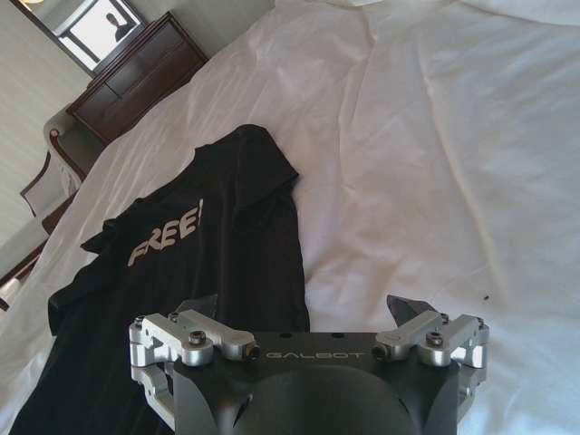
i need the depth for the point at (294, 293)
Roughly is fine. Answer: 33 cm.
Going by depth from the camera, is the point at (325, 22) the nearer one relative to the shirt at (198, 245)? Answer: No.
Give me the range from the camera to the point at (208, 262). Roughly is fine. Answer: 45 cm.
Say the depth of the point at (530, 91). Roughly is fine. Answer: 32 cm.
Depth ordering question: the point at (249, 48) in front of the point at (140, 310) relative to the camera? Answer: No.
Along the viewing direction, how far away is the point at (265, 198)? Roughly is fine. Answer: 45 cm.
Checking: how far is the shirt at (198, 245) from the point at (265, 198)? Roughly is fine. Answer: 12 cm.
In the actual world, the point at (294, 293) is how far from the point at (140, 310)? Roughly is fine. Answer: 25 cm.
